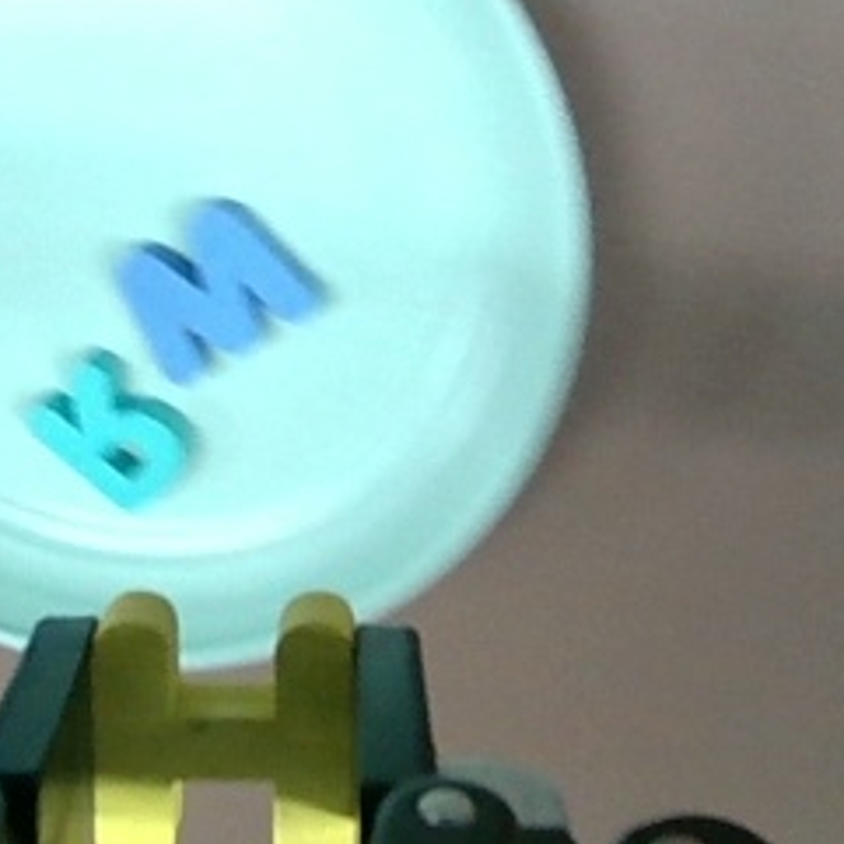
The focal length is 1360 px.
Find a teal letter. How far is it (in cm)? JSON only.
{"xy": [110, 425], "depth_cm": 30.5}
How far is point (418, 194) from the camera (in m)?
0.278
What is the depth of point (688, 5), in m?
0.265
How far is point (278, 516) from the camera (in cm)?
30.7
